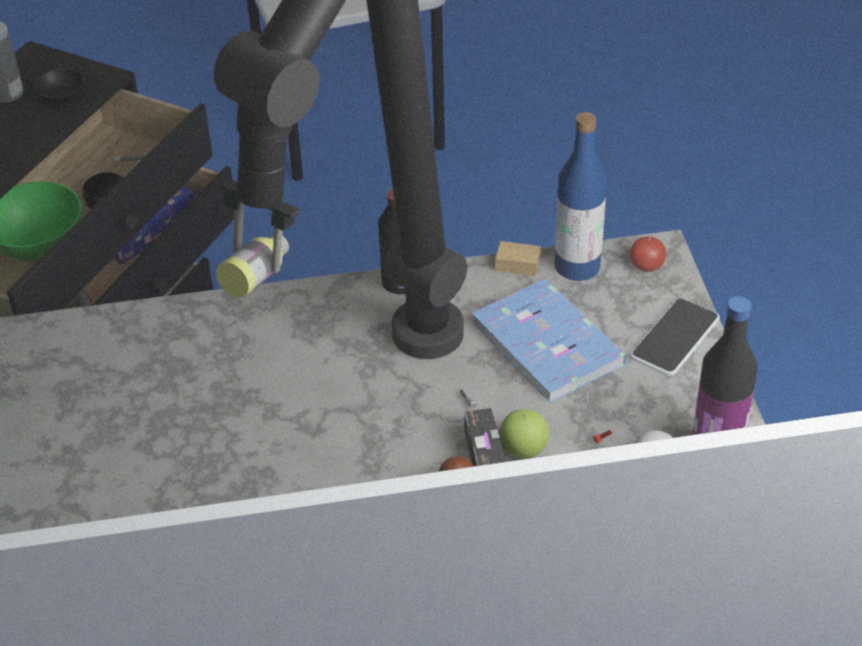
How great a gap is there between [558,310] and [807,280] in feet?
4.45

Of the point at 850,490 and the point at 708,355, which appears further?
the point at 708,355

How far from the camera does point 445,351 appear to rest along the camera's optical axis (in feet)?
7.89

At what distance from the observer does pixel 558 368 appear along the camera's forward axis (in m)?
2.36

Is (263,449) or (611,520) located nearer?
(611,520)

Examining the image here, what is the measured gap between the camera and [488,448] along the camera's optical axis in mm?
2218

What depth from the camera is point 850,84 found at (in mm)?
4172

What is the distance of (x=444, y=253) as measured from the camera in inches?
90.81

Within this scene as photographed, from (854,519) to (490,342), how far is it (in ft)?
2.53

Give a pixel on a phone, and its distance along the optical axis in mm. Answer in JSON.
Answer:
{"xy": [674, 336], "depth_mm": 2423}

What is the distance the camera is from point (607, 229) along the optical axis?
3770 mm

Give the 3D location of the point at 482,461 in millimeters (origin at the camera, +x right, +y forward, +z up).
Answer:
(73, 2201, -197)

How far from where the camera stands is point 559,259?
2522 mm

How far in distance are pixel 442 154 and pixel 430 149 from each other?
185.7 cm

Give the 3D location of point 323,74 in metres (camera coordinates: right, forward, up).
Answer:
(-0.296, 4.264, 0.686)

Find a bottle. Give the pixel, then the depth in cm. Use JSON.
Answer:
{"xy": [580, 206], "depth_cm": 242.2}

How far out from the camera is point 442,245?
7.517 feet

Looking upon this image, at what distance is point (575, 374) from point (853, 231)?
1637mm

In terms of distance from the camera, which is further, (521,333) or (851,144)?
(851,144)
